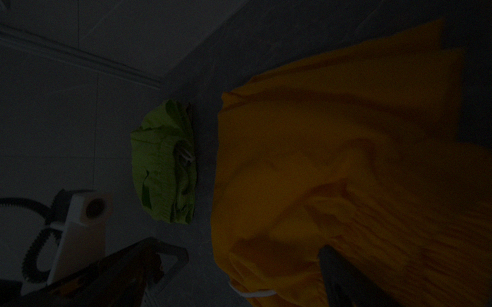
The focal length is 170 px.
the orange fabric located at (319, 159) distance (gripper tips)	12 centimeters
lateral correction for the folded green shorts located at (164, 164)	left
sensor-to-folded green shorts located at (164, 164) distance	39 centimeters
